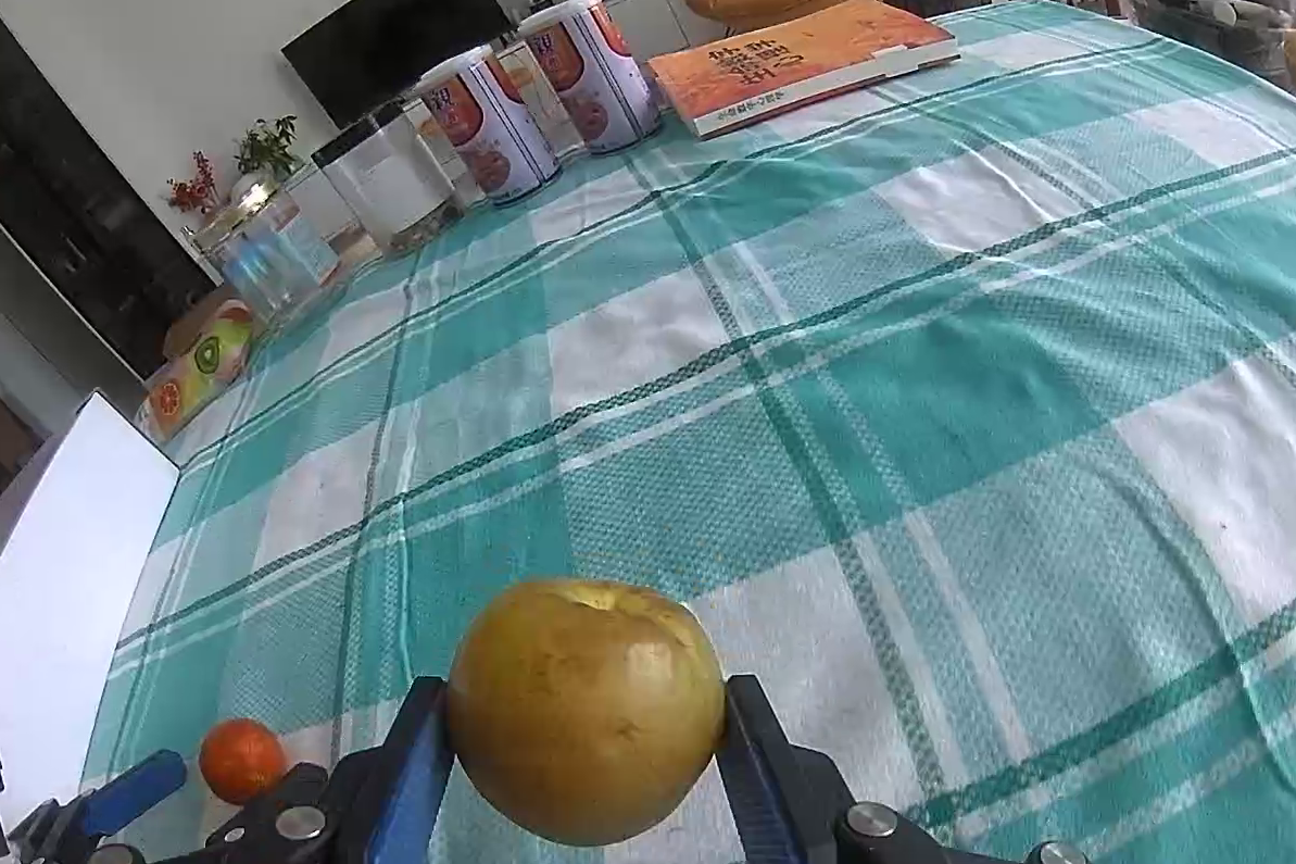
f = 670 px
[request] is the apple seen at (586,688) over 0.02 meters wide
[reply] Yes
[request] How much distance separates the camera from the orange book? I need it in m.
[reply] 0.366 meters
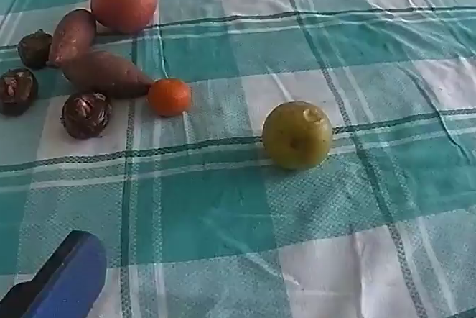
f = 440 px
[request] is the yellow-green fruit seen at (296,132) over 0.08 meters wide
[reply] No
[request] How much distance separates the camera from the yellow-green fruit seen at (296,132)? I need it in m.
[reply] 0.297 meters
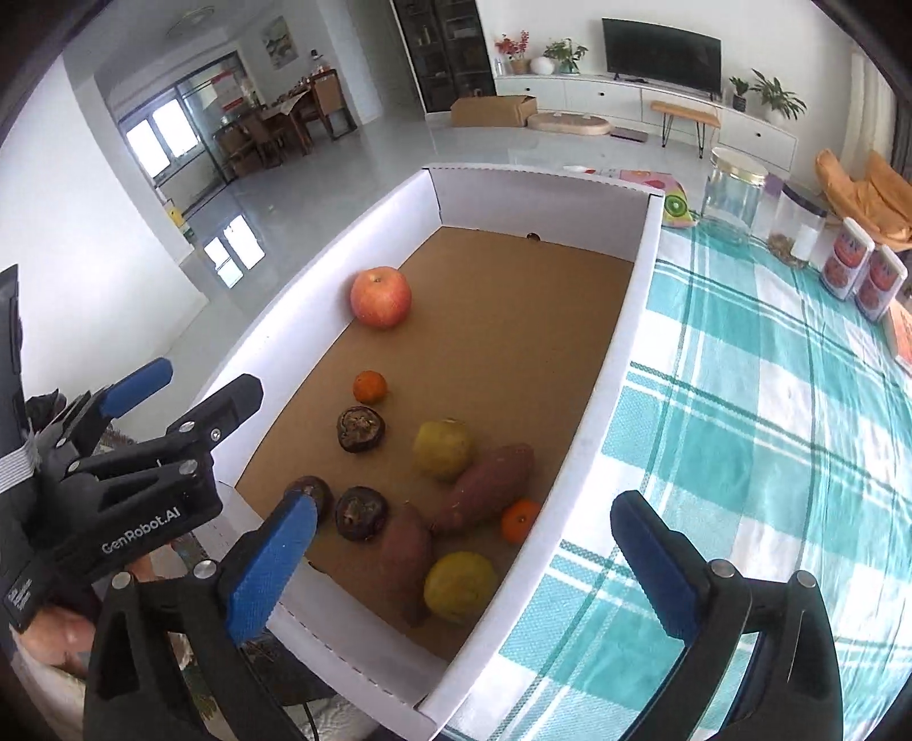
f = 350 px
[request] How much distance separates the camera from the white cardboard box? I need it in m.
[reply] 0.132 meters
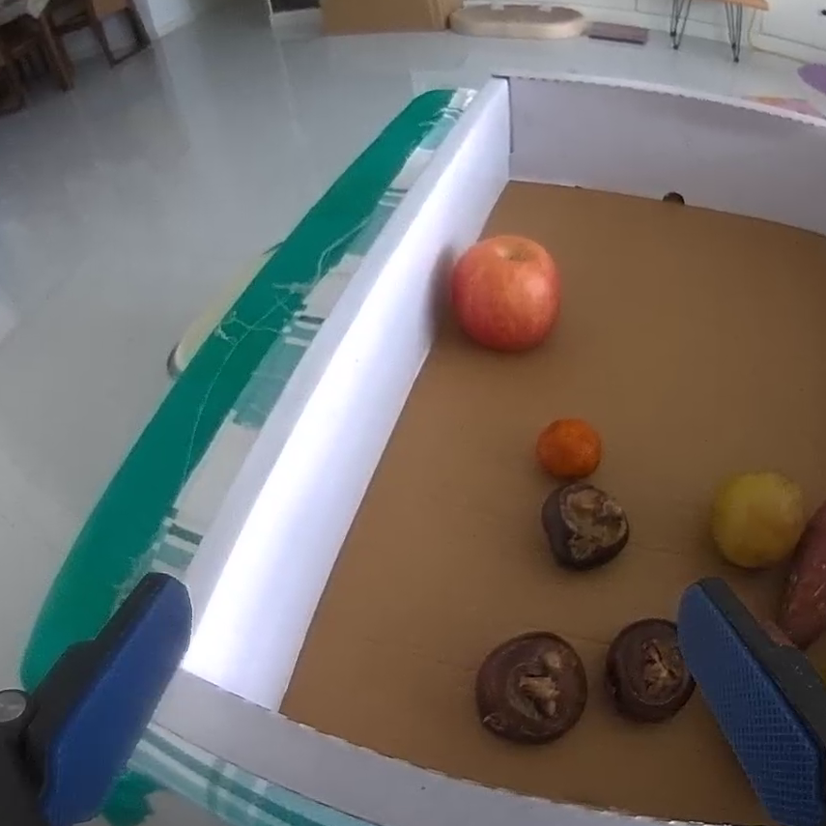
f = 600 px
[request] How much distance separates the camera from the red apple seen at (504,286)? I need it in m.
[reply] 0.322 meters
